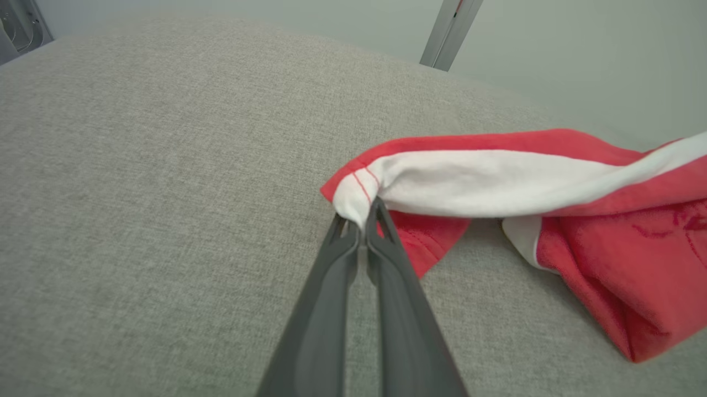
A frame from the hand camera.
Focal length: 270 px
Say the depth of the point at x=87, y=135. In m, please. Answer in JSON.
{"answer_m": 0.148}
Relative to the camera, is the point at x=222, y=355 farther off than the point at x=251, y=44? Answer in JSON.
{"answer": false}
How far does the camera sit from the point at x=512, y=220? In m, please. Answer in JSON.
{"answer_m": 0.152}
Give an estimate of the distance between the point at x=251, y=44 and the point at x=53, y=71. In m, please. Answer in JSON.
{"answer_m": 0.152}
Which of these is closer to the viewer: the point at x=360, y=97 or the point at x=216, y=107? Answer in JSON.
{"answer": "point at x=216, y=107"}
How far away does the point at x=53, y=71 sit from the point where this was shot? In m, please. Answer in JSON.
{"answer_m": 0.186}
